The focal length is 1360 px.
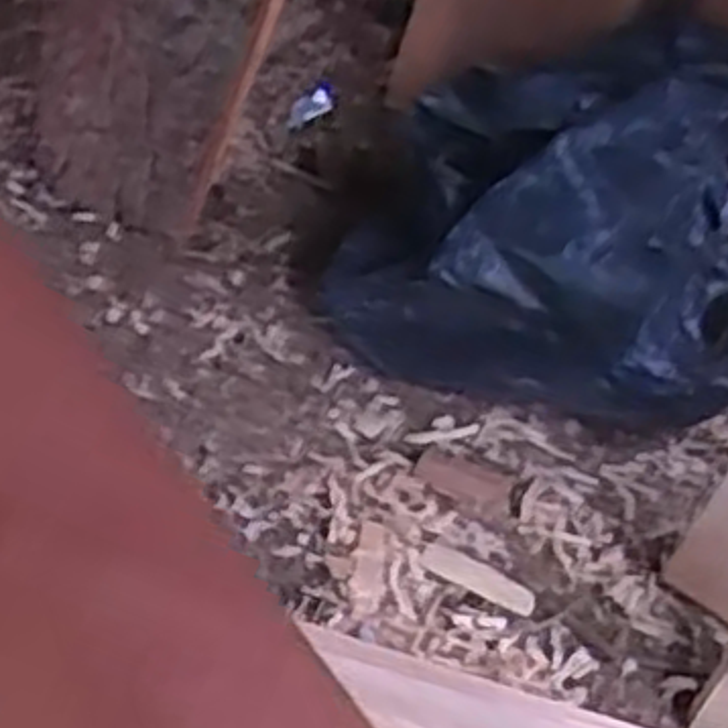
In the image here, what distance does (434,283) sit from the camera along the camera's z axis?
23.97 inches

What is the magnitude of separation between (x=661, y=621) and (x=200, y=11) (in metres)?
0.329

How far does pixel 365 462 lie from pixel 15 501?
0.346m

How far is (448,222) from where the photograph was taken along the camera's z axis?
62.5 centimetres

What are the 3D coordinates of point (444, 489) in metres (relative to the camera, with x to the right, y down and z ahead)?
(0.034, 0.053, 0.571)

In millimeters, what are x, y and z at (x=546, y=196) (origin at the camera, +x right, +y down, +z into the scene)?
(77, -71, 598)

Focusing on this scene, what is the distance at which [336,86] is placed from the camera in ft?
2.504

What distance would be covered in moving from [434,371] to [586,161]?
111mm

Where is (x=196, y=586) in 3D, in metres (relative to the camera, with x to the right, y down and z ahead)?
(-0.030, 0.040, 0.241)

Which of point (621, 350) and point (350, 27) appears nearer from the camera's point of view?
point (621, 350)

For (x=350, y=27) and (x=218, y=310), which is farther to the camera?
(x=350, y=27)

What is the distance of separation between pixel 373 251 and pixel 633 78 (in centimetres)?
13.5

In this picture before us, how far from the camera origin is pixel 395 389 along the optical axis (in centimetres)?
61.0

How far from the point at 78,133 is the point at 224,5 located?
0.354ft

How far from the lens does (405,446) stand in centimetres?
58.8

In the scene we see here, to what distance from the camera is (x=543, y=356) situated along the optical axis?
61.3 centimetres

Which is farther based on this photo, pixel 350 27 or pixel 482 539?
pixel 350 27

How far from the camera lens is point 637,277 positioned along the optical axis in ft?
1.950

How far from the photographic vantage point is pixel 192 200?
25.85 inches

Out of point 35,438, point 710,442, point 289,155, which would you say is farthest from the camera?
point 289,155

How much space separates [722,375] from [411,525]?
0.142 meters

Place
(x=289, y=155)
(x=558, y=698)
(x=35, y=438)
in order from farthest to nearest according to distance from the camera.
1. (x=289, y=155)
2. (x=558, y=698)
3. (x=35, y=438)

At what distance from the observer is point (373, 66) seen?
774mm
